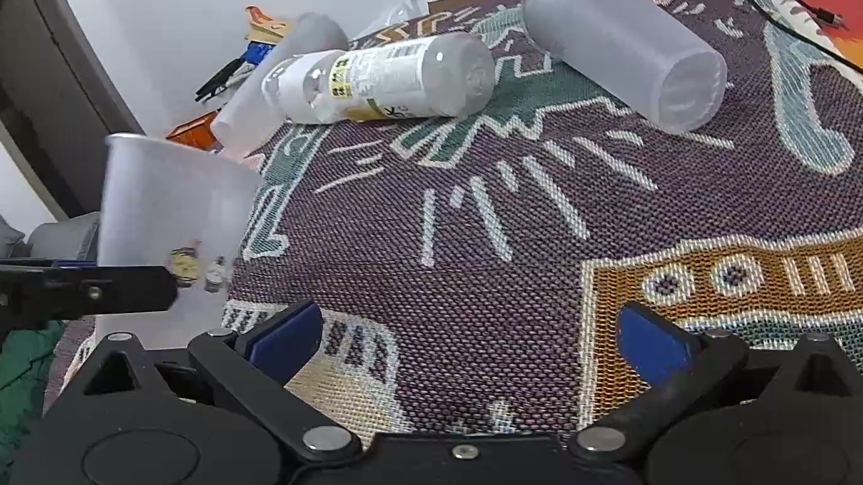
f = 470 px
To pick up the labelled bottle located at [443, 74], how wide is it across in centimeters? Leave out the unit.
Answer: 5.5
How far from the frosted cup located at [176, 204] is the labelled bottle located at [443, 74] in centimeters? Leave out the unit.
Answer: 19.9
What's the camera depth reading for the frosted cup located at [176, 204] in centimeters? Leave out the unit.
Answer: 16.2
